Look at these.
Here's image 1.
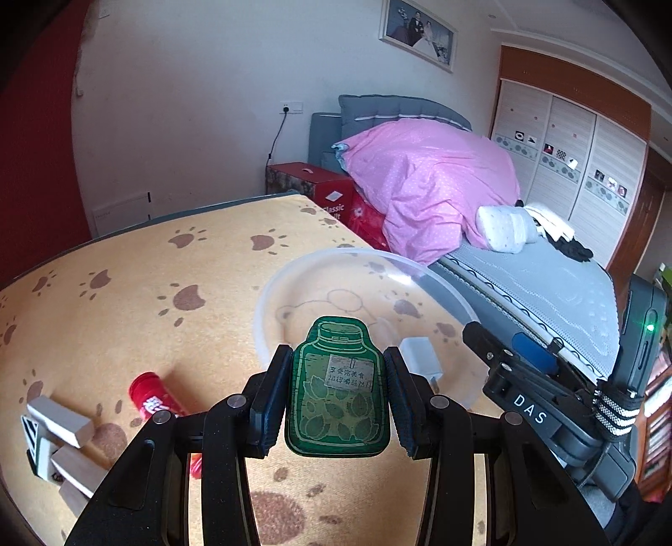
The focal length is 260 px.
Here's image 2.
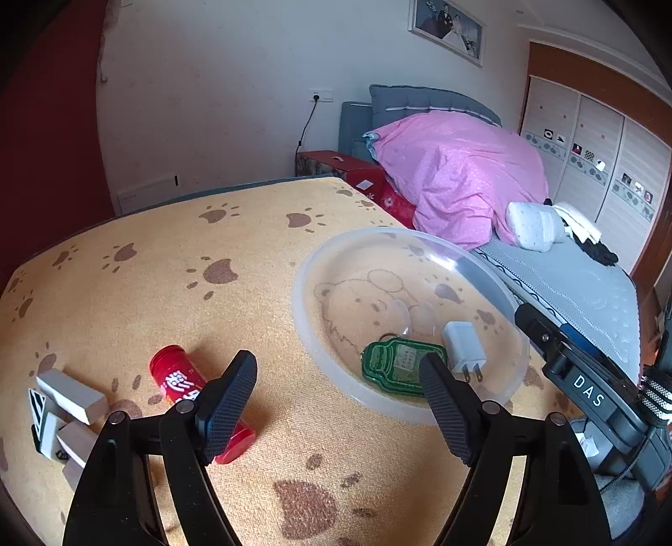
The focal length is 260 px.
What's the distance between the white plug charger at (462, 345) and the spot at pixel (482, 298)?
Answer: 10.5 cm
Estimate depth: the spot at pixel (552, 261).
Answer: 99.3 cm
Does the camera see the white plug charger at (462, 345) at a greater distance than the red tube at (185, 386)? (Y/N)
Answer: Y
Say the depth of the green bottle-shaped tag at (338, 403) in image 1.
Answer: 9.3 cm
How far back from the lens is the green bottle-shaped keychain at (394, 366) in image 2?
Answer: 17.7 cm
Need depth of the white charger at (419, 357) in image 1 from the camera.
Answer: 21.4 cm
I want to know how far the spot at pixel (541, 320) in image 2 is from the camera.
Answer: 12.9 cm
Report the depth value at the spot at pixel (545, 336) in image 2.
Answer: 12.0 cm
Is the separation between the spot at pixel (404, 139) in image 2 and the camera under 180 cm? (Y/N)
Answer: Y
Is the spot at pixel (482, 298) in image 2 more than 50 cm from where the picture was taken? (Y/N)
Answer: N
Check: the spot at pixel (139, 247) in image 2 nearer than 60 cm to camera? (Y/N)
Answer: Y
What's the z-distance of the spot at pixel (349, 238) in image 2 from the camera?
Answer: 27.1 cm
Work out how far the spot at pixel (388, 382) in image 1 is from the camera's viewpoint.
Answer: 10.0 cm
